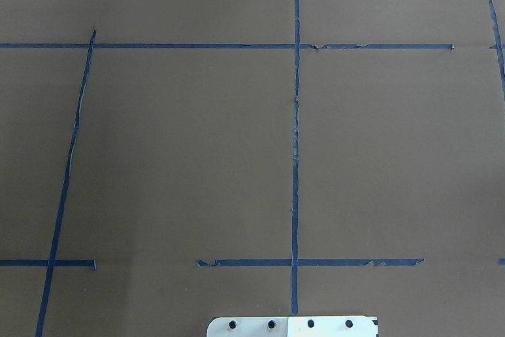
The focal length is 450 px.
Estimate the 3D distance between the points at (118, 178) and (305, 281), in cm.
37.1
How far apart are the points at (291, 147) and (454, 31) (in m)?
0.40
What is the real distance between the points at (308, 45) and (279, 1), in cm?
11.8
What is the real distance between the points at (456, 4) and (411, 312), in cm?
59.3
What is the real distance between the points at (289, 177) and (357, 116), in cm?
17.0
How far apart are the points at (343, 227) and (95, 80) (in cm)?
54.1
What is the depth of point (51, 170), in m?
0.81
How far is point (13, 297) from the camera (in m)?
0.73
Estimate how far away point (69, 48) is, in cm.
89.5
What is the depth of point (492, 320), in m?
0.73
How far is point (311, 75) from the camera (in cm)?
87.5
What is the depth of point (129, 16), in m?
0.92
